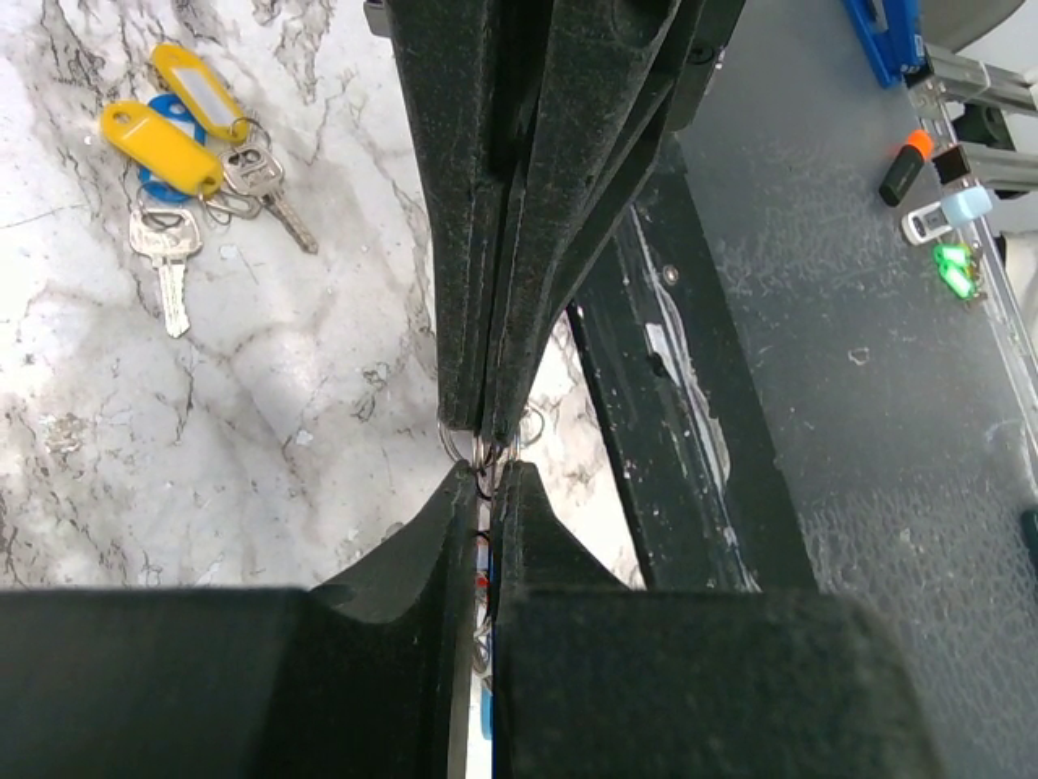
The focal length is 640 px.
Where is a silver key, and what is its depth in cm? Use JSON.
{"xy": [164, 234], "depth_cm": 24.9}
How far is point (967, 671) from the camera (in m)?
0.462
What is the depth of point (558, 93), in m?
0.092
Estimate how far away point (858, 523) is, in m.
0.436
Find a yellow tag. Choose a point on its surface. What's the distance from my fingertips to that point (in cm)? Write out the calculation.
Where the fingertips would meet: pixel (494, 477), depth ≈ 14.9 cm
Yellow tag: pixel (150, 138), depth ≈ 24.9 cm
Forward = object depth − fingertip depth = 24.9 − 14.9 = 10.0 cm
Right of the fingertips ≈ -14.1 cm
Down from the fingertips ≈ -12.1 cm
Distance = √(forward² + right² + down²) = √(10.0² + (-14.1)² + (-12.1)²) = 21.1 cm
